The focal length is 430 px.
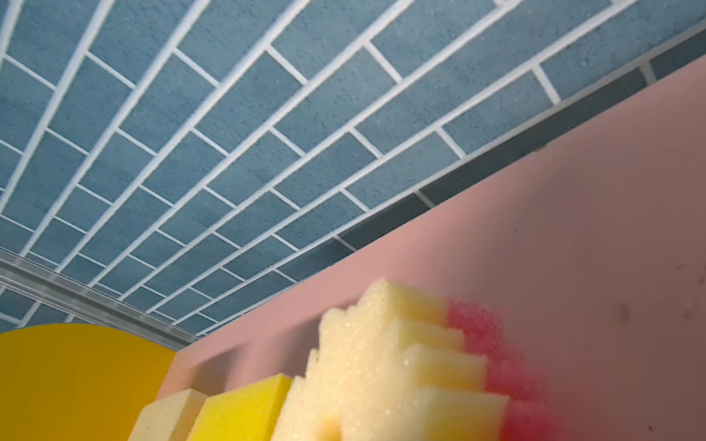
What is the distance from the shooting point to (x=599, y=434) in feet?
0.338

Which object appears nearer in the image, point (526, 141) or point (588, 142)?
point (588, 142)

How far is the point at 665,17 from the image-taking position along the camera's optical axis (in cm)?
25.0

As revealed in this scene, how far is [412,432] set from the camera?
0.256 feet

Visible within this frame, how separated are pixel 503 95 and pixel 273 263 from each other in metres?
0.366

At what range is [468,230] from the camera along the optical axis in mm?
194

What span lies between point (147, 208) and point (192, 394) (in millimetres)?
315

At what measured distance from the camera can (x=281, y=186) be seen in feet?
1.545

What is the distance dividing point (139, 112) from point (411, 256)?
32.3 centimetres

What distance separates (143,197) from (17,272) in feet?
0.983

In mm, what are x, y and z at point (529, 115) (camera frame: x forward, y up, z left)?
(328, 78, -139)

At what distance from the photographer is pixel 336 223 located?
1.613 ft

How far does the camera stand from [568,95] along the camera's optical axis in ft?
1.006

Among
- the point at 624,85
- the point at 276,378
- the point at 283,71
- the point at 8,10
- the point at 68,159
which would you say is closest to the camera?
the point at 276,378

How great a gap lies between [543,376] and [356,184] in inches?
12.88

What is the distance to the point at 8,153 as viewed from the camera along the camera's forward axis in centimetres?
54.2

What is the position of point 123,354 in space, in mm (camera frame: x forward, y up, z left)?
(397, -103, 177)

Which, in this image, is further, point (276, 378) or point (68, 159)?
point (68, 159)

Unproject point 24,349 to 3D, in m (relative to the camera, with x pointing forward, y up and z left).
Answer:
(0.363, -0.087, 0.221)

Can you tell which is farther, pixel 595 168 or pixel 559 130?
pixel 559 130

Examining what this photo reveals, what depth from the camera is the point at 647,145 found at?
141 mm

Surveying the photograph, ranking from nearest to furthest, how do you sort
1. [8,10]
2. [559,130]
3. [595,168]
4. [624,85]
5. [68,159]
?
[595,168], [624,85], [559,130], [8,10], [68,159]

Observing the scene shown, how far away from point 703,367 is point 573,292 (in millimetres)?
46
